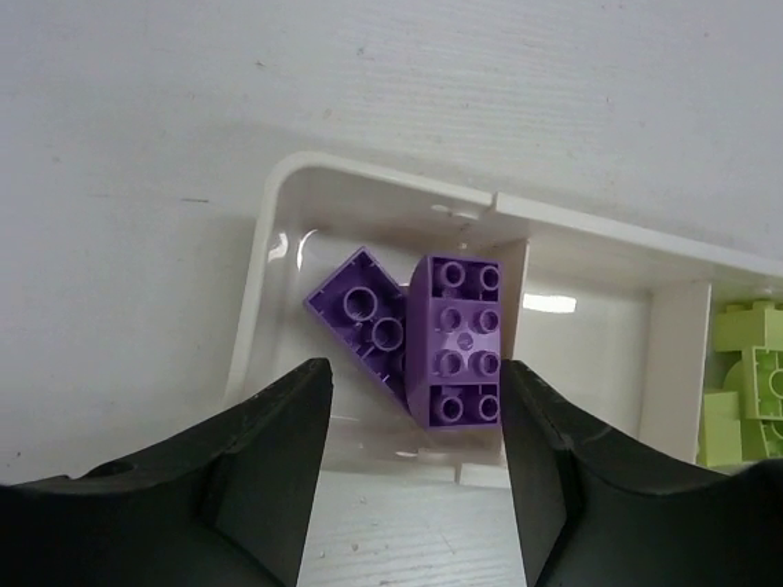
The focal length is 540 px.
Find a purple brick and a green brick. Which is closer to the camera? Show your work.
Purple brick: at (454, 311), depth ≈ 18.8 cm
Green brick: at (768, 325), depth ≈ 24.3 cm
Depths: 18.8 < 24.3
Answer: purple brick
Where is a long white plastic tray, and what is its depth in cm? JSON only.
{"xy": [610, 301], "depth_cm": 26.0}
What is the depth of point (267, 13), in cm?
23.0
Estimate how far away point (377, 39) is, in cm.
24.2
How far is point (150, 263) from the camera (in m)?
0.210
